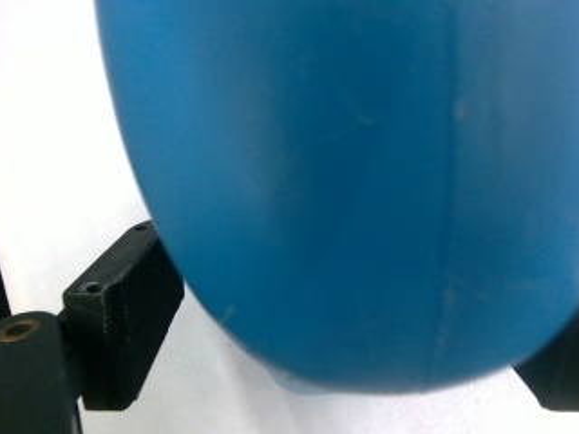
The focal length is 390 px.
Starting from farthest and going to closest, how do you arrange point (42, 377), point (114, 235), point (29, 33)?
1. point (29, 33)
2. point (114, 235)
3. point (42, 377)

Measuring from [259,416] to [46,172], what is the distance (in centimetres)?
16.7

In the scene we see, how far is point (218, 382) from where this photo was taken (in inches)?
6.65

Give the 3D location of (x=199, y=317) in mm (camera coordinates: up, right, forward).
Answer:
(-46, -41, 180)

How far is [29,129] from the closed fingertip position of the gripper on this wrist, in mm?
198

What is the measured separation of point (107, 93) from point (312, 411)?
0.205m

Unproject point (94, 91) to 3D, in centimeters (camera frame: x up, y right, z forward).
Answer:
(7.5, -11.6, 23.1)

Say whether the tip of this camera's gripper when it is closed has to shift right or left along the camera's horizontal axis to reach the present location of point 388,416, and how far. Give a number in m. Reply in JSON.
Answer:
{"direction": "right", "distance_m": 0.034}

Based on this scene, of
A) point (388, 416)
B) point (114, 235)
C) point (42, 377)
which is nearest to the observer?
point (42, 377)

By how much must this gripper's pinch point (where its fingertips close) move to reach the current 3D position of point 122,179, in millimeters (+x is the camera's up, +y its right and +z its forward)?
(26, -96, 95)

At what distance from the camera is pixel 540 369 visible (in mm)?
81

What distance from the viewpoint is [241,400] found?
16.6cm

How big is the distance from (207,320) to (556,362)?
138mm

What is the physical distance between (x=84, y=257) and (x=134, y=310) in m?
0.136

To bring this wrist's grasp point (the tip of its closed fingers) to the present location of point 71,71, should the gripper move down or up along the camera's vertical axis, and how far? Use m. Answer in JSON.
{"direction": "up", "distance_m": 0.096}

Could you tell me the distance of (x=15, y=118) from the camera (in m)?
0.224

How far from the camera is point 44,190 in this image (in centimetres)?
20.5

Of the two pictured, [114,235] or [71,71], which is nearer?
[114,235]

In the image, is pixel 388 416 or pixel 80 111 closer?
pixel 388 416

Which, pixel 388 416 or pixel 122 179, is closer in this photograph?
pixel 388 416

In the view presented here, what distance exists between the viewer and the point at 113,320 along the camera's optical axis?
0.068 metres

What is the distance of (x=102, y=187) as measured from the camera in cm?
20.6

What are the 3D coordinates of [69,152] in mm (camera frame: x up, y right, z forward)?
(36, -122, 214)

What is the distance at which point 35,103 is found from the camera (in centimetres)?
22.8

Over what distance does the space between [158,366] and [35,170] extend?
12.8 cm

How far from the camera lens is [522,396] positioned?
16.6 centimetres

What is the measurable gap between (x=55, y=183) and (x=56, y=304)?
6.6 centimetres
